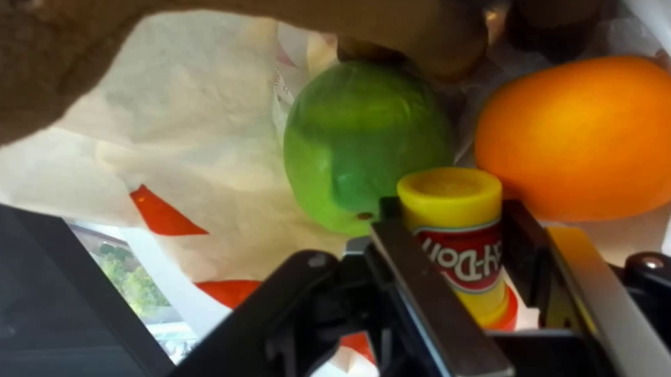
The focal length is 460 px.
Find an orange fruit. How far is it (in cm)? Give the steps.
Pixel: (589, 140)
Edges: (576, 61), (601, 219)
Size in the image = √((601 − 576)² + (219 − 61)²) = 160 px
Actual size ≈ 5.3 cm
Distance = focal length × actual size ÷ size in the image = 460 × 5.3 ÷ 160 = 15.2 cm
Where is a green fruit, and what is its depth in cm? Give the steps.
Pixel: (359, 137)
Edges: (294, 195), (426, 85)
Size in the image = √((426 − 294)² + (195 − 85)²) = 172 px
Actual size ≈ 6.8 cm
Distance = focal length × actual size ÷ size in the image = 460 × 6.8 ÷ 172 = 18.2 cm
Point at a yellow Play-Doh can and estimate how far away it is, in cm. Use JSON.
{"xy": [467, 253], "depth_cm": 14.5}
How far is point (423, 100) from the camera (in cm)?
17.7
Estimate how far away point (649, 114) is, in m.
0.139
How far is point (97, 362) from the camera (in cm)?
94.4
